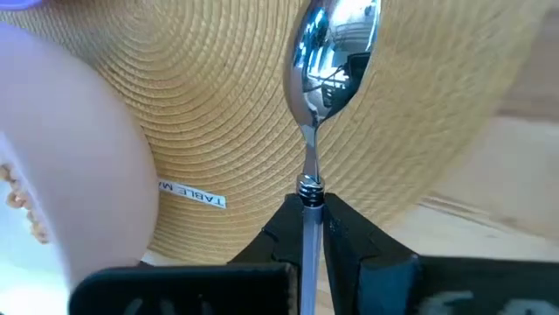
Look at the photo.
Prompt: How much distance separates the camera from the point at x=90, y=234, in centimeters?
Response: About 11.3 centimeters.

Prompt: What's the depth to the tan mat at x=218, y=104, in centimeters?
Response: About 16.4 centimeters.

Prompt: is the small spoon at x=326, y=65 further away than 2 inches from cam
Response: Yes.

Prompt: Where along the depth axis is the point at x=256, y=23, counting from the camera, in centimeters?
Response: About 13.7 centimeters.

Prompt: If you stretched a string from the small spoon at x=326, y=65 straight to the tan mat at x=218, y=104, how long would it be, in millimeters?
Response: About 86 millimeters.

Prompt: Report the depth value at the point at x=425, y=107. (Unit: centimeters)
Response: About 12.2 centimeters.

